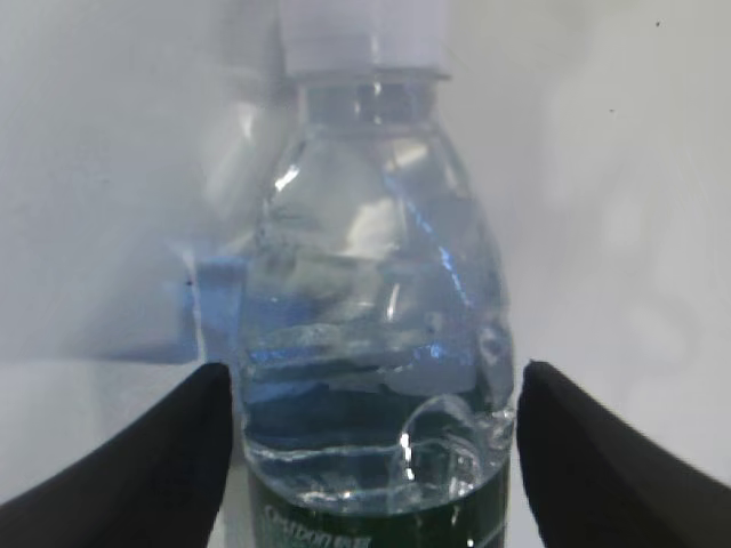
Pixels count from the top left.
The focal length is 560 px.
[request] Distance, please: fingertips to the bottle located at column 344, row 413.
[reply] 1.7 cm
